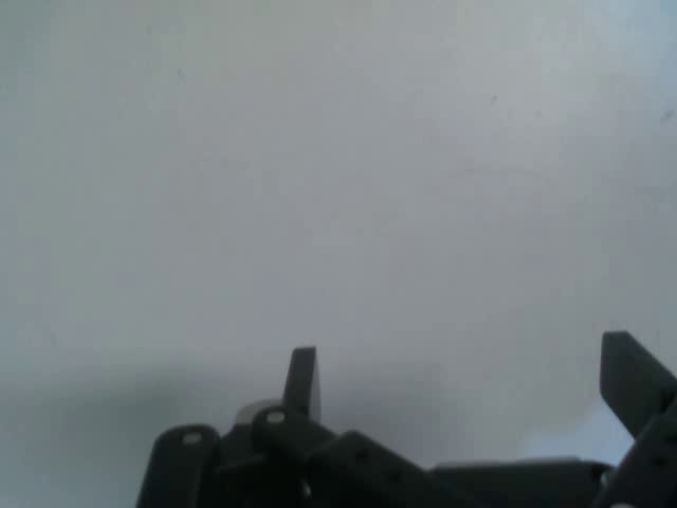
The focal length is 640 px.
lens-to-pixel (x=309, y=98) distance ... 11 inches
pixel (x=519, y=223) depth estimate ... 11 inches
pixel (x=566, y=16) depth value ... 11 inches
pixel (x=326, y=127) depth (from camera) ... 11 inches
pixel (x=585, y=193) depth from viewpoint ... 11 inches
